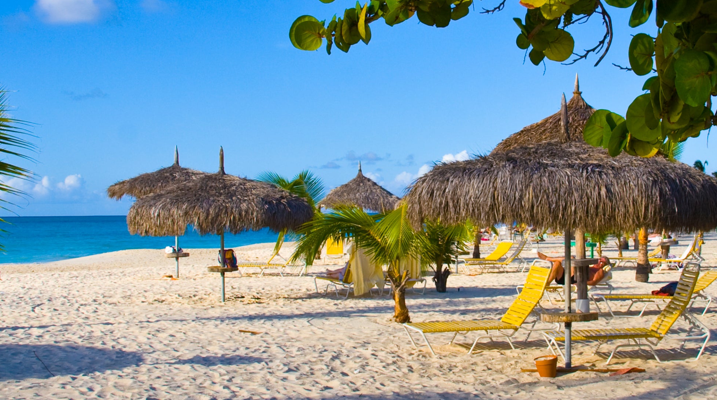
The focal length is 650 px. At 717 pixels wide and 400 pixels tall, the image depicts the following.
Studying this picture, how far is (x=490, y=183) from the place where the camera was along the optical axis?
6148mm

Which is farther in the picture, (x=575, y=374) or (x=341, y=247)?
(x=341, y=247)

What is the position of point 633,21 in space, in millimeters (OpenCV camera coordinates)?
(748, -485, 1755)

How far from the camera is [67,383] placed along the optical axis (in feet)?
17.6

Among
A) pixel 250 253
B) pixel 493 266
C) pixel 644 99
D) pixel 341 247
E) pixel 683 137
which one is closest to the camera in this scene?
pixel 644 99

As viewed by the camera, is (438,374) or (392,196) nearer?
(438,374)

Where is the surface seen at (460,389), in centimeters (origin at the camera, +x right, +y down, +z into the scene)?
(81, 151, 522)

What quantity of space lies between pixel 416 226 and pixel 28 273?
15855 millimetres

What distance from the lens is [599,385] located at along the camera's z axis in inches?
204

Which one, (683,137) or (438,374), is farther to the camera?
(438,374)

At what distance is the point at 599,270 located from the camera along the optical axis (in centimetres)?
937

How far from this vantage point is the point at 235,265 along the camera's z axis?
11941 millimetres

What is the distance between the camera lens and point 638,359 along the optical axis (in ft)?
19.8

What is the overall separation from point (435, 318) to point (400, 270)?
118 centimetres

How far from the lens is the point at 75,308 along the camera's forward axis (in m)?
9.83

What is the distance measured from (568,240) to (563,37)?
14.7 ft

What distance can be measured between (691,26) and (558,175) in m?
4.18

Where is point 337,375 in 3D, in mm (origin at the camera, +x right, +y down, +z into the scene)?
(-183, 1514, 5660)

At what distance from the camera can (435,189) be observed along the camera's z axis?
660cm

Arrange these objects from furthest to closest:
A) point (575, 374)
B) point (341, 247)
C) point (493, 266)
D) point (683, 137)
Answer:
1. point (341, 247)
2. point (493, 266)
3. point (575, 374)
4. point (683, 137)

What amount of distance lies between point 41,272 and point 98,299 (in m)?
8.73

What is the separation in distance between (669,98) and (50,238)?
6877cm

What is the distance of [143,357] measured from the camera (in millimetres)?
6354
